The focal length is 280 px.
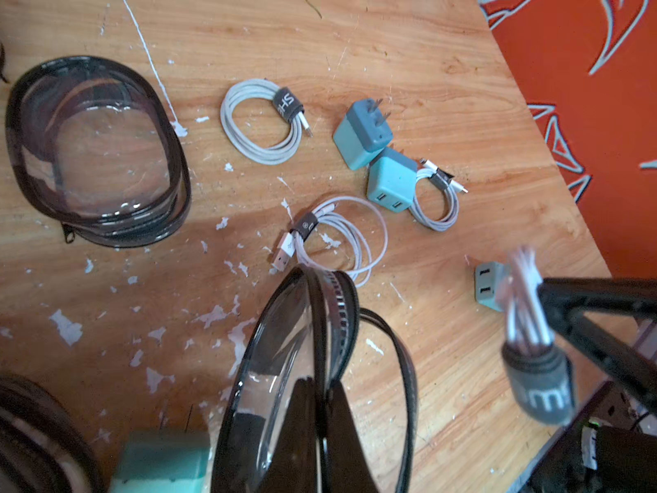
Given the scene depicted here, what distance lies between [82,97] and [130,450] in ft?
0.649

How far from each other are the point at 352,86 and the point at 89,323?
29.9 centimetres

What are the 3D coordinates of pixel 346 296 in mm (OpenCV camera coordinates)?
(7, 18, 110)

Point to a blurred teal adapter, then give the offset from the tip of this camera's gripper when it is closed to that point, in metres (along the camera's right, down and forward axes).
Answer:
(165, 461), offset (-0.079, 0.051, 0.040)

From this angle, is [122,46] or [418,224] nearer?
[122,46]

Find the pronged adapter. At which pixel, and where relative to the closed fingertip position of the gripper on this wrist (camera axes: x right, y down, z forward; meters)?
[361, 132], offset (0.029, -0.140, 0.139)

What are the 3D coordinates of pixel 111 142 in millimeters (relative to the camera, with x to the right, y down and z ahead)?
(-149, -67, 185)

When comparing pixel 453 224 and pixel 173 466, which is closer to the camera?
pixel 173 466

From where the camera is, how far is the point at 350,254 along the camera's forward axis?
0.242m

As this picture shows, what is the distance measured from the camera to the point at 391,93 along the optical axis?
326mm

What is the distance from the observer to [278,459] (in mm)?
65

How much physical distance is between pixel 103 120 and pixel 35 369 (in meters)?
0.147

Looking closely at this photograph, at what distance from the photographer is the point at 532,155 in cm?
42.8

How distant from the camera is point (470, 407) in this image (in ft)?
0.826

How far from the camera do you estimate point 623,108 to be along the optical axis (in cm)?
43.6

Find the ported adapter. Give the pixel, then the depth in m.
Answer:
(391, 184), 0.251 m

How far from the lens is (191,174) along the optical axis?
20.2 cm

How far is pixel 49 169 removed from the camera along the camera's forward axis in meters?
0.163

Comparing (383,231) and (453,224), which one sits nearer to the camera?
(383,231)

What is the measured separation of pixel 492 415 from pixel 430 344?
87 mm
